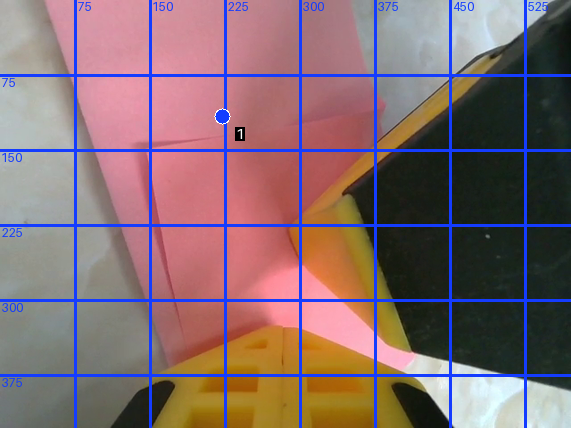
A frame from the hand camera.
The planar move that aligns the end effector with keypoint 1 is 2 cm to the left and 6 cm up.
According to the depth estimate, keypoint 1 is 9 cm from the camera.
